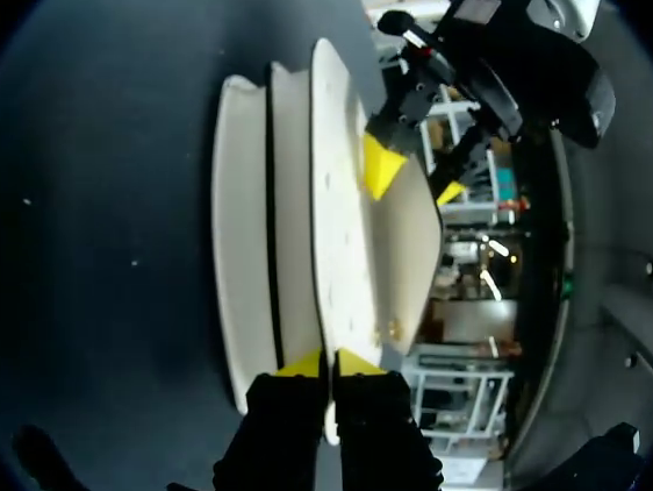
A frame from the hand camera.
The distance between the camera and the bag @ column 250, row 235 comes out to 5.1 in.
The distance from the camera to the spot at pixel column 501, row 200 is 82.8 in.
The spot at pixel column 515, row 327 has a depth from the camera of 121.6 in.
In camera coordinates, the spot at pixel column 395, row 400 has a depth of 2.5 in.
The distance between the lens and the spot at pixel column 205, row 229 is 4.3 in.
